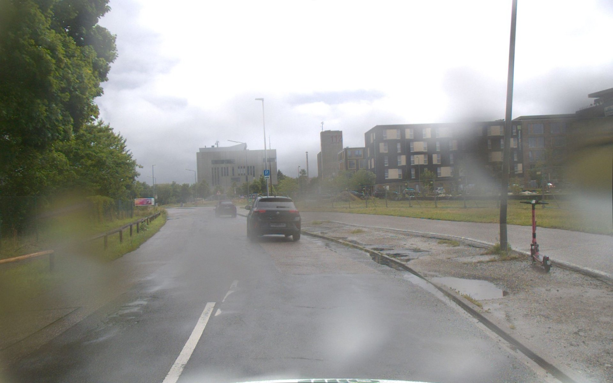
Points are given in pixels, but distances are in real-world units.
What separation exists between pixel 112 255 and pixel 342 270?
7.27m

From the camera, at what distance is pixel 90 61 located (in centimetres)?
1893

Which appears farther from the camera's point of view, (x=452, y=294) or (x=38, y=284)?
(x=38, y=284)

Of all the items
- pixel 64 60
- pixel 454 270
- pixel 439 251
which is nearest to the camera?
pixel 454 270

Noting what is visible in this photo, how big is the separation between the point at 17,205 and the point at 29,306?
22078 millimetres

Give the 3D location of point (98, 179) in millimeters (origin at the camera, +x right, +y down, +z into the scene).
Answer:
(-17578, -697, 42497)

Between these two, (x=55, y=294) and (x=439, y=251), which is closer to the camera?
(x=55, y=294)

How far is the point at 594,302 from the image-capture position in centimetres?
678

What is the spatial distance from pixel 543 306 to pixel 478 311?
849mm

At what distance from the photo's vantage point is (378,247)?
15.3 m

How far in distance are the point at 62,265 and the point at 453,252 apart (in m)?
9.60

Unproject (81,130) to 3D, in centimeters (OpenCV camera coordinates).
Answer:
(-729, -174, 1632)

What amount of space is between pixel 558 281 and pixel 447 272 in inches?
82.9

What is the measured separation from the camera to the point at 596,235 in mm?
12903

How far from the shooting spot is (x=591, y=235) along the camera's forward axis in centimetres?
1301

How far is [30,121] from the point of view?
13.0 meters

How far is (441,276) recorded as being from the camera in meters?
9.73

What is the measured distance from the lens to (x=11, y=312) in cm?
809

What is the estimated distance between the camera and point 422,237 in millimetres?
17059

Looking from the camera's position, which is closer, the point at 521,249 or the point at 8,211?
the point at 521,249

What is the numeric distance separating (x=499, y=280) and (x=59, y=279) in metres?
8.41

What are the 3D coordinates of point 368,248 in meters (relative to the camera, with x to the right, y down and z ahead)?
(1.62, 1.62, 14.51)

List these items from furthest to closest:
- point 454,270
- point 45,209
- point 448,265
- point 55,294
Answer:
point 45,209 → point 448,265 → point 454,270 → point 55,294
